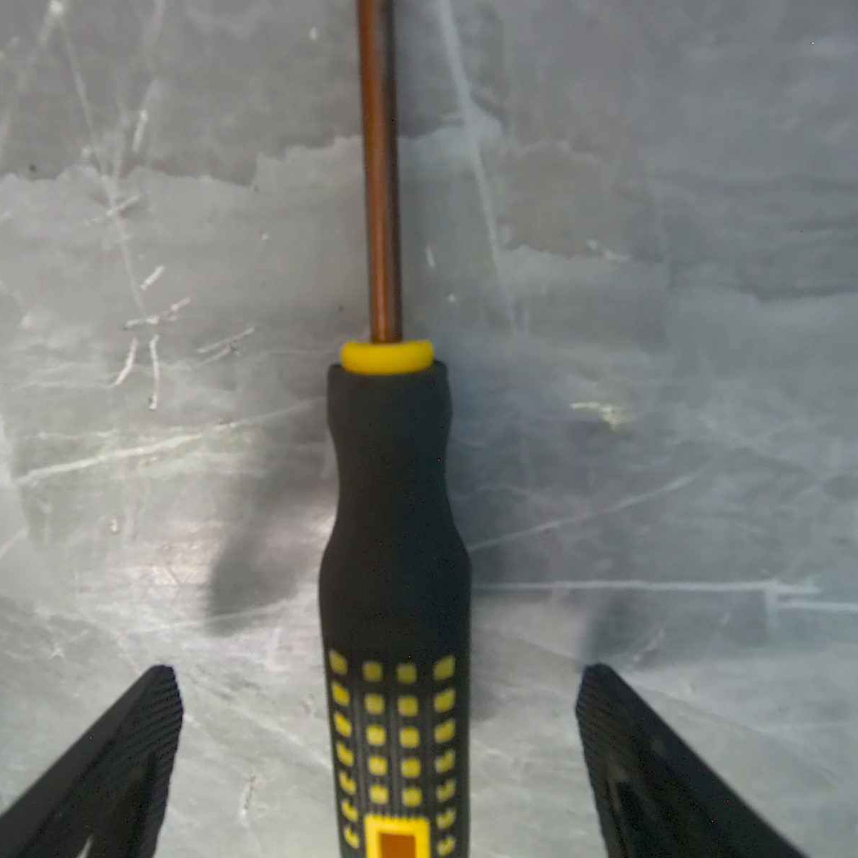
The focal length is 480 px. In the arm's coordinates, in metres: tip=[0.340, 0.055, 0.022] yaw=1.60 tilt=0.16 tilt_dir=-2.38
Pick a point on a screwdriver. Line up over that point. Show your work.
Screwdriver: at (397, 520)
Spot straight below the gripper: (386, 693)
Gap right in the image ~ 0.003 m
Gap up in the image ~ 0.041 m
Image right, in the arm's axes = (cos(yaw), sin(yaw)) = (cos(1.60), sin(1.60)) = (-0.029, 1.000)
Image up, in the arm's axes = (-sin(yaw), cos(yaw)) = (-1.000, -0.029)
Move = gap right * image right + gap up * image up = 0.003 * (-0.029, 1.000) + 0.041 * (-1.000, -0.029) = (-0.041, 0.002) m
New position = tip + move = (0.340, 0.055) + (-0.041, 0.002) = (0.299, 0.057) m
Length of the move = sqrt((-0.041)**2 + 0.002**2) = 0.041 m
Lined up already (within 0.02 m)? 0.041 >= 0.02, so no
